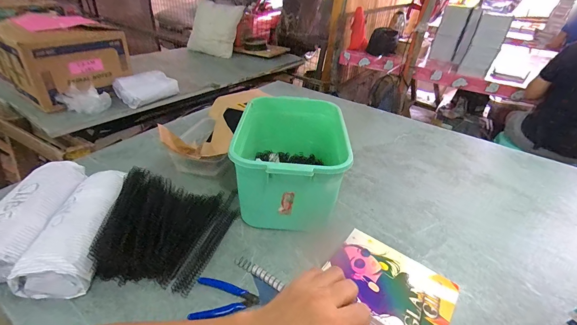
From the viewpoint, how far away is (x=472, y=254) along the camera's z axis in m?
0.598

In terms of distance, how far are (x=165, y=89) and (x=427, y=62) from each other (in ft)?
6.590

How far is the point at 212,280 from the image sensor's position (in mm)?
517

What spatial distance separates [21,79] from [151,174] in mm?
1628

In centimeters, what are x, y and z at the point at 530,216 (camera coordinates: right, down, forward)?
(61.2, 13.6, 71.3)

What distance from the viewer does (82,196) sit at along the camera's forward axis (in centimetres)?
58.0

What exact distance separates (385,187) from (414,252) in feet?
0.736

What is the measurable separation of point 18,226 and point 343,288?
599 millimetres

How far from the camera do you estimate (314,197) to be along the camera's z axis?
21.50 inches

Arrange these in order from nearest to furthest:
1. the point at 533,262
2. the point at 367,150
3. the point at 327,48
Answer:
the point at 533,262 < the point at 367,150 < the point at 327,48

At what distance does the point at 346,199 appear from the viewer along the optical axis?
0.724 metres

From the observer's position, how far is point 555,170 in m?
0.932

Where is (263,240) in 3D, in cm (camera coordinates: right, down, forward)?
(-5.2, 16.4, 59.4)

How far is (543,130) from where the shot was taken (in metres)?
1.453

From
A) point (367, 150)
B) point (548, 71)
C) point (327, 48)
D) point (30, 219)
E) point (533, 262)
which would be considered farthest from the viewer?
point (327, 48)

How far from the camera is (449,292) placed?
467mm

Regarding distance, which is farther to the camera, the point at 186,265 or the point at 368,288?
the point at 186,265

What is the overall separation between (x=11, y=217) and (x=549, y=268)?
104.7 centimetres

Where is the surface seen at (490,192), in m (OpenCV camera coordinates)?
(0.567, 0.083, 0.791)

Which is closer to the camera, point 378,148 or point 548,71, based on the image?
point 378,148

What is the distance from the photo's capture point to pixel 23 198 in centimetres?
56.1

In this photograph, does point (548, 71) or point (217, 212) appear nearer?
point (217, 212)

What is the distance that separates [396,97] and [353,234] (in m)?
1.767
